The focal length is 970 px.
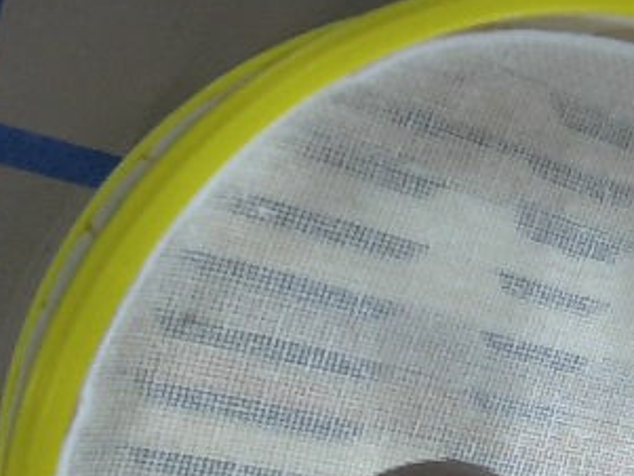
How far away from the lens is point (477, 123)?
21.0 cm

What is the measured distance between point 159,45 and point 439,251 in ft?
0.327

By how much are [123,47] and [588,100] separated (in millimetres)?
120

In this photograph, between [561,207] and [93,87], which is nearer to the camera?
[561,207]

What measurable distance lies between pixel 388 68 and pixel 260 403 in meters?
0.074

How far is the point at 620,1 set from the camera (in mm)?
183

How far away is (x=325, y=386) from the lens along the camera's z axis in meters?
0.209

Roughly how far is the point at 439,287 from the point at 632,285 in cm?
5.1

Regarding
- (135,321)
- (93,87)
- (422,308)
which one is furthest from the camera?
(93,87)

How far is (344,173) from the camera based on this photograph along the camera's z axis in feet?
0.665

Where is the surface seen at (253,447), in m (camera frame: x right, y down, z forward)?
(-0.013, 0.044, 0.206)

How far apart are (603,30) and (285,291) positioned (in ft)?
0.274

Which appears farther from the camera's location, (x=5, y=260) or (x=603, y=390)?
(x=5, y=260)

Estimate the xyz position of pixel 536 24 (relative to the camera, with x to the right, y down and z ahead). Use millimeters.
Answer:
(44, -42, 194)

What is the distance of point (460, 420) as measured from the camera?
221mm

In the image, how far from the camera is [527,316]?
22.3cm

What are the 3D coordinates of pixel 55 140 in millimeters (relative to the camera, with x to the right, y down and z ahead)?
(-66, -25, 262)

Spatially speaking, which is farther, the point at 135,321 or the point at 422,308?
the point at 422,308

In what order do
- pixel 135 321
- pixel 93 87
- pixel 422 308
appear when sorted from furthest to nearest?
pixel 93 87, pixel 422 308, pixel 135 321

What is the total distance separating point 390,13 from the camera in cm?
17.5

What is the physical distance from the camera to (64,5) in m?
0.256

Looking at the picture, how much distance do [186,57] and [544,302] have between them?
4.56 inches

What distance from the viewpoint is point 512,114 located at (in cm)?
21.3
